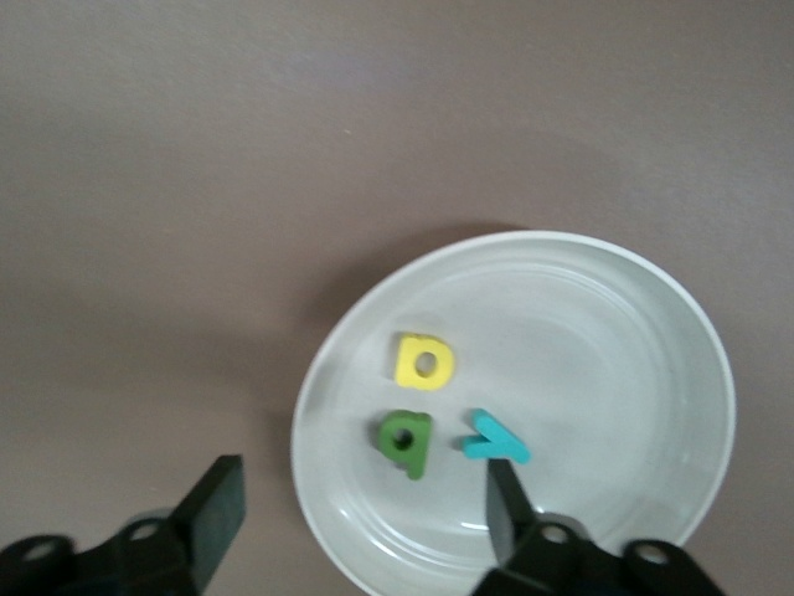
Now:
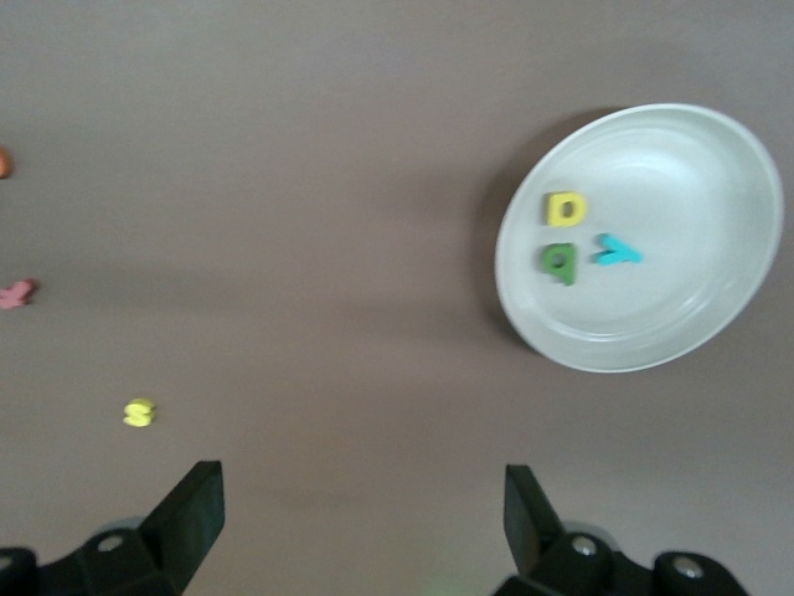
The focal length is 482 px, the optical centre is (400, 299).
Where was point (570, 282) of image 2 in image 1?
[417, 474]
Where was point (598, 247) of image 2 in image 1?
[467, 428]
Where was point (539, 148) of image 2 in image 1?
[394, 261]
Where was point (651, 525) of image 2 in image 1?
out of view
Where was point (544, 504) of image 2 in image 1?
on the gripper
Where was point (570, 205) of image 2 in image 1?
[430, 358]
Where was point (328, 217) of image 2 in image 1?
[40, 298]
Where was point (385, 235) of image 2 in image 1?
[133, 345]
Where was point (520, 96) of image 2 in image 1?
[375, 177]
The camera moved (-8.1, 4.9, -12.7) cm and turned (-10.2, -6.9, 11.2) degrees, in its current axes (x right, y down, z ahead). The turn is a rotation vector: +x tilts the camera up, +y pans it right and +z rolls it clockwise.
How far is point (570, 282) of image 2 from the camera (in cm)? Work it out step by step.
Same point in image 1: (417, 474)
Lens distortion: small
Without the rotation = (417, 474) rotated by (10.2, 6.9, -11.2) degrees = (498, 372)
Disparity in y = 372 - 282 = 90 px
Pixels from centre = 372 - 299 = 73 px
Depth = (focal length * move down - pixels from centre * move ahead) / disparity = (482 * 4.9 - 73 * (-12.7)) / 90 = (2361.8 - (-927.1)) / 90 = 3288.9 / 90 = 36.5 cm
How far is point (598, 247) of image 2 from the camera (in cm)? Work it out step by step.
Same point in image 1: (467, 428)
Lens distortion: small
Without the rotation = (467, 428) rotated by (10.2, 6.9, -11.2) degrees = (540, 321)
Disparity in y = 321 - 247 = 74 px
Pixels from centre = 321 - 299 = 22 px
Depth = (focal length * move down - pixels from centre * move ahead) / disparity = (482 * 4.9 - 22 * (-12.7)) / 74 = (2361.8 - (-279.4)) / 74 = 2641.2 / 74 = 35.7 cm
